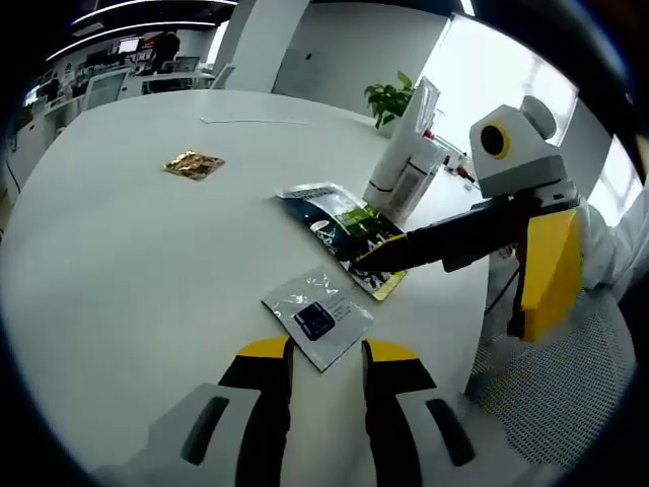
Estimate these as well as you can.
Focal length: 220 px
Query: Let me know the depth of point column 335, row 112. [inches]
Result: 39.5
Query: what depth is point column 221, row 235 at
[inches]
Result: 6.4
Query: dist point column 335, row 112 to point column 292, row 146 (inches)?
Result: 32.9
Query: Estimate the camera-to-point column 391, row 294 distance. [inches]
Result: 7.3
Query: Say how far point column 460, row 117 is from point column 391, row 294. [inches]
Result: 99.9
